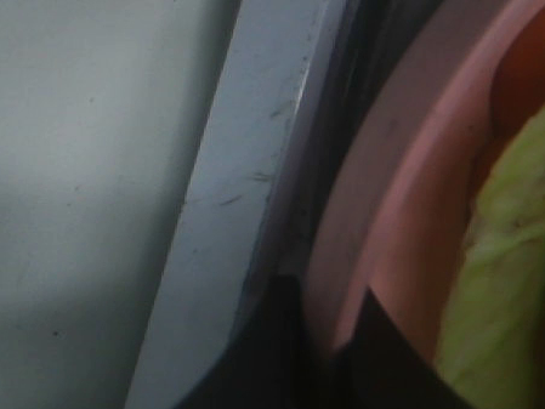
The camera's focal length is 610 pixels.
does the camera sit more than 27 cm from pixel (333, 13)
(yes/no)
No.
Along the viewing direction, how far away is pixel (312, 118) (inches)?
I'd estimate 5.4 in.
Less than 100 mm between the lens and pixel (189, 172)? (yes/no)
No.
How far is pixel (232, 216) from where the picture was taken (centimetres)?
14.1 cm, roughly.
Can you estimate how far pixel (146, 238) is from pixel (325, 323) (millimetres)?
Straight line: 89 mm.
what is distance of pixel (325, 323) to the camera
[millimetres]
Close to 95 mm.
